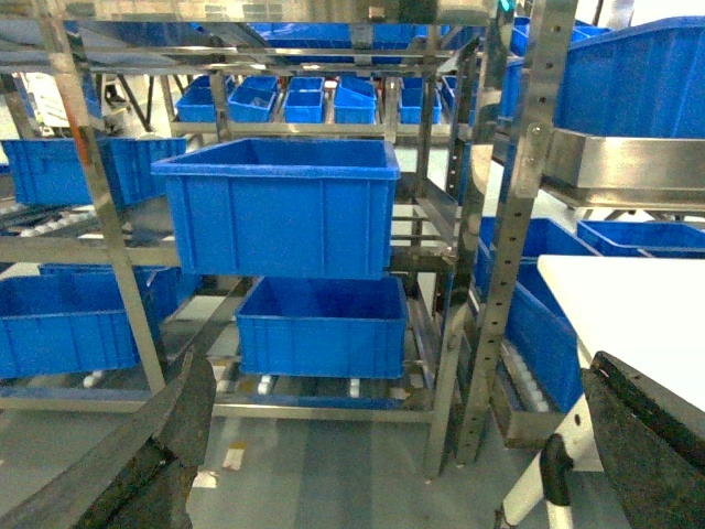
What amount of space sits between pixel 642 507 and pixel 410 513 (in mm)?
1174

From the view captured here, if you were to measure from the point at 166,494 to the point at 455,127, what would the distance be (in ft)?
4.574

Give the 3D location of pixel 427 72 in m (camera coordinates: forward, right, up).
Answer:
(1.196, 0.174, 0.547)

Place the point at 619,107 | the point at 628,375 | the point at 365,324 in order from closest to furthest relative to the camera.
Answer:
the point at 628,375 < the point at 619,107 < the point at 365,324

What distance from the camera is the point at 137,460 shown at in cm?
7.5

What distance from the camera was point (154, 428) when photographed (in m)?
0.079

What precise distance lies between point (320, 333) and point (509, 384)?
1.498 feet

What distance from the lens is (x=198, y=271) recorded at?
0.692 m

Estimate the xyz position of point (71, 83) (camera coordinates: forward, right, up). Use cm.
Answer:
(70.3, -46.6, 30.5)

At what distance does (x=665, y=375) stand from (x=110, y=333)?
1.146 meters

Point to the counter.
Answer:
(628,303)

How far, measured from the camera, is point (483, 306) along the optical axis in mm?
952

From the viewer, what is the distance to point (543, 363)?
1.008 meters

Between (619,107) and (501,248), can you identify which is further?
(501,248)

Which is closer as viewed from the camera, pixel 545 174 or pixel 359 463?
pixel 545 174

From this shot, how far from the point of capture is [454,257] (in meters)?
0.834

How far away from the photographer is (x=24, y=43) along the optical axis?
904mm

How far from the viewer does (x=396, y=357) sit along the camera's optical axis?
43.88 inches
